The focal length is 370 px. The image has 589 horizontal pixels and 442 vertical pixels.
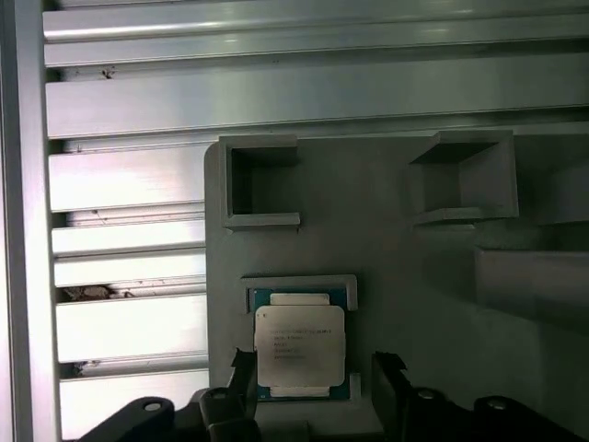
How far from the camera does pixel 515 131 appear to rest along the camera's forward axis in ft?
0.663

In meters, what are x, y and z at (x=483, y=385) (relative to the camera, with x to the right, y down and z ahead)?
(0.100, 0.084, 0.190)

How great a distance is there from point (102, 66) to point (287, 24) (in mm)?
105

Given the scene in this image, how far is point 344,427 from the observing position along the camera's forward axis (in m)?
0.186

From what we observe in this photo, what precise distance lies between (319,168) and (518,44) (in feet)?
0.448

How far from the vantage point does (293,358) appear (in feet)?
0.564

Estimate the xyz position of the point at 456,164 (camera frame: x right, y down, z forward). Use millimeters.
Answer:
(87, -33, 192)

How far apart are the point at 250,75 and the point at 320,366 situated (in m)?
0.156

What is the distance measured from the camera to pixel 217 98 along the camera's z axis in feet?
0.649

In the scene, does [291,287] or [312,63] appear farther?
[312,63]

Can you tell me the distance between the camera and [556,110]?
20.5 cm

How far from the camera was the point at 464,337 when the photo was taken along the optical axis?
19.0 cm

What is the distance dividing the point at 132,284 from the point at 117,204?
44mm

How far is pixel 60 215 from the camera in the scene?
19.6 cm

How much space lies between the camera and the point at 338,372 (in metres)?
0.172

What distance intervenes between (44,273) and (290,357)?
0.137 m

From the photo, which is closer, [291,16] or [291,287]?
[291,287]

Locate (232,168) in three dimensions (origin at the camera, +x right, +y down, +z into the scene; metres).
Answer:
(-0.026, -0.025, 0.154)

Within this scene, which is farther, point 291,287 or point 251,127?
point 251,127

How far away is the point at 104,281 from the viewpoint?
0.633 ft

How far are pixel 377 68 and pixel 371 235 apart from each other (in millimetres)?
93
